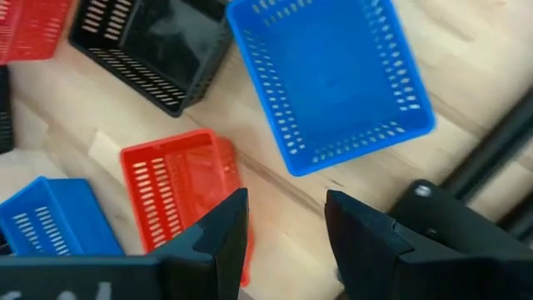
claw tip to the black basket seen at (158, 41) distance	284 mm
claw tip to the blue basket seen at (330, 62) distance	191 mm
claw tip to the red basket seen at (180, 167) distance	243 mm
